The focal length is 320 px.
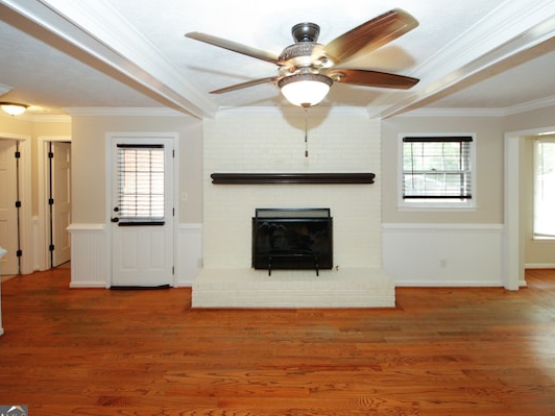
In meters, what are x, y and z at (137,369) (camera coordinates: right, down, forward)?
(-1.06, 1.22, 2.51)

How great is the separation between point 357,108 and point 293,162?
41.3 inches

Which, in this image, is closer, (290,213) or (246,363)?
(246,363)

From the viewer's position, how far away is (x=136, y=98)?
370 cm

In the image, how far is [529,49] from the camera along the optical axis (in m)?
1.80

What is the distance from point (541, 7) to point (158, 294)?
4330 mm

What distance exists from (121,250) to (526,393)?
14.5 feet

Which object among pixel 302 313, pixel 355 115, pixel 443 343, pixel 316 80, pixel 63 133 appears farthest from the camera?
pixel 63 133

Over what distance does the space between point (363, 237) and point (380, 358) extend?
71.2 inches

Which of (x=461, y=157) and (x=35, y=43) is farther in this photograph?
(x=461, y=157)

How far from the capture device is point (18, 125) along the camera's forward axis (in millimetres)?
4708

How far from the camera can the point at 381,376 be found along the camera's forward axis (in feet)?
7.64

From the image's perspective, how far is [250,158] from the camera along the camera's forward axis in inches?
165

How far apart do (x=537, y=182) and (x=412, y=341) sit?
155 inches

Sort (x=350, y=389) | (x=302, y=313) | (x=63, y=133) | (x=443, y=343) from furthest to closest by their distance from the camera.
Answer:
1. (x=63, y=133)
2. (x=302, y=313)
3. (x=443, y=343)
4. (x=350, y=389)

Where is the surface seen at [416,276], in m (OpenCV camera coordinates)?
(1.87, 0.92, 4.21)

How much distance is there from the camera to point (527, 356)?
2.53 meters

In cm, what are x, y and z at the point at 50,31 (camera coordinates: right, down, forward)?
(-114, -89, 168)

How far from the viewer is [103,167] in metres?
4.32

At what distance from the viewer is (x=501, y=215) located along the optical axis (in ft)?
13.4

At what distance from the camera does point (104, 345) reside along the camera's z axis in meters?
2.87

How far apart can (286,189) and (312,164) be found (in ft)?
1.54

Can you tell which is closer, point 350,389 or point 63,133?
point 350,389
